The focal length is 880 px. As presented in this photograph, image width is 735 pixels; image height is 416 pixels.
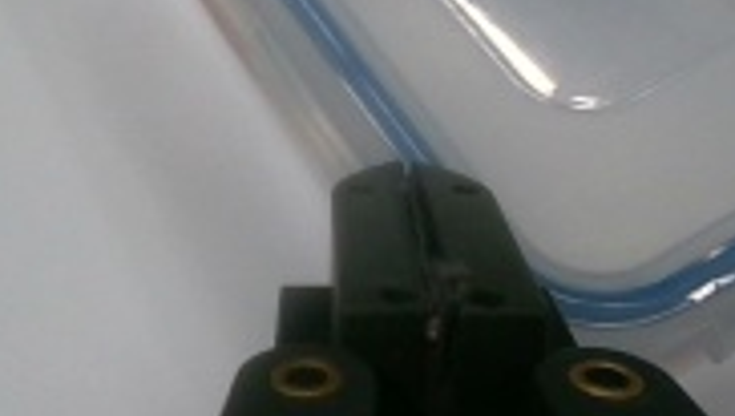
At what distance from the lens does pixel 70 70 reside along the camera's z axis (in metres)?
0.209

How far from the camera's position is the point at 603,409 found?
7.0cm

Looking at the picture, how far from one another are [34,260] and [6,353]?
0.069 feet

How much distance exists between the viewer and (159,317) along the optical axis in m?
0.175

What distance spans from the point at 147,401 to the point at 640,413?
117mm

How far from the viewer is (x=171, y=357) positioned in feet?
0.558

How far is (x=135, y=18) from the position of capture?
217 mm

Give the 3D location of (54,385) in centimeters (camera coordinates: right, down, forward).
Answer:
(-6.1, 3.5, 16.8)

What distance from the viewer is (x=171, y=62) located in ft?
0.685

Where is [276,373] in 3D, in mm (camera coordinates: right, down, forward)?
(-8, 14, 74)

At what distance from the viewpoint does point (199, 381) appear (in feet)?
0.549

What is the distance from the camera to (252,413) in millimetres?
69

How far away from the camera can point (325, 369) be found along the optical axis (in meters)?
0.075

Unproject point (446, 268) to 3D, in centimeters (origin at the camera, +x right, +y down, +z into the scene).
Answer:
(0.7, 0.6, 8.5)

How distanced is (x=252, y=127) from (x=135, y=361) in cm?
5.9

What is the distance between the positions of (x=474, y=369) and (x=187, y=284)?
0.109 meters
